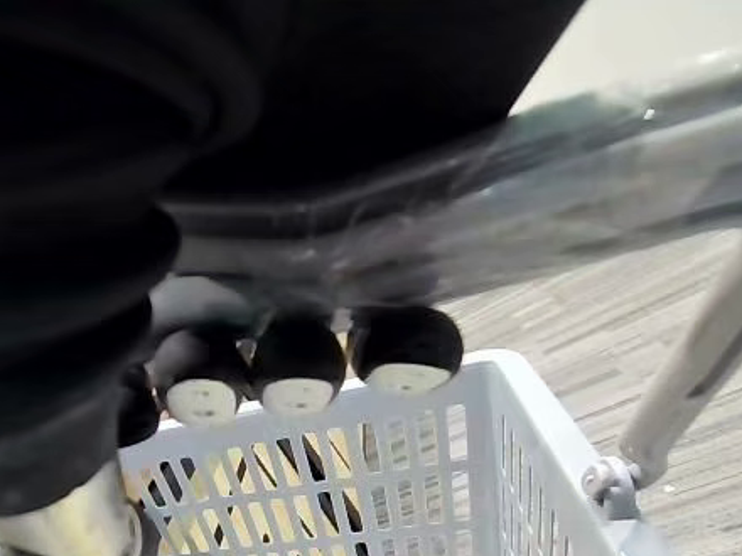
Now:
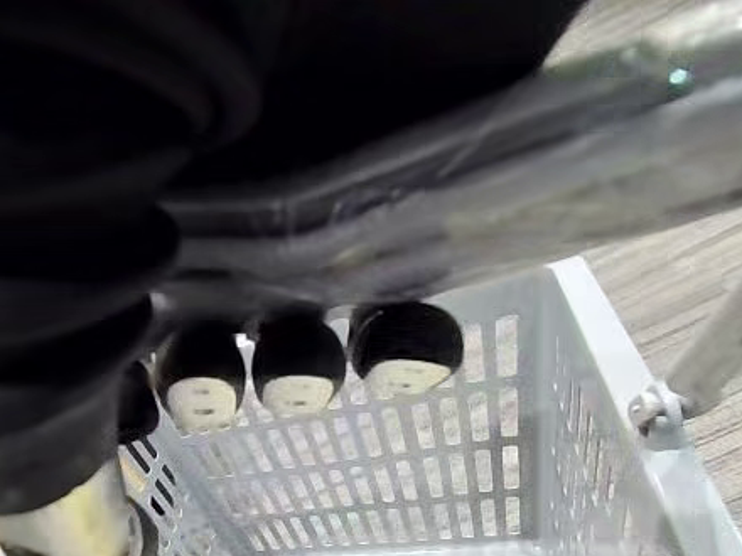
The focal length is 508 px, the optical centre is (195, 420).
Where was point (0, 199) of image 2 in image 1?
on the gripper
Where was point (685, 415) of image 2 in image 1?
moved
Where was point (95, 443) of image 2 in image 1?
on the gripper
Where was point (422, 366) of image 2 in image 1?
moved
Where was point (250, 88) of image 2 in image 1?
on the gripper
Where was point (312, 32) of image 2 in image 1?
on the gripper
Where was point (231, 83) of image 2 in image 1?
on the gripper
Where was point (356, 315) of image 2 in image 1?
on the gripper
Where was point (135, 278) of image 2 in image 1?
on the gripper
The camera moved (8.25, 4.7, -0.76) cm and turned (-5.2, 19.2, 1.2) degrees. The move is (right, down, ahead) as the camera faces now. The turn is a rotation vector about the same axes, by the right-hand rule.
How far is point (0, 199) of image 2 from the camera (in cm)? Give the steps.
Same point in image 1: it moves with the camera, so can't triangulate
Depth ≈ 4.8 cm
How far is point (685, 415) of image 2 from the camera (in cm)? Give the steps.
Same point in image 1: it moved, so can't triangulate
Depth ≈ 13.1 cm
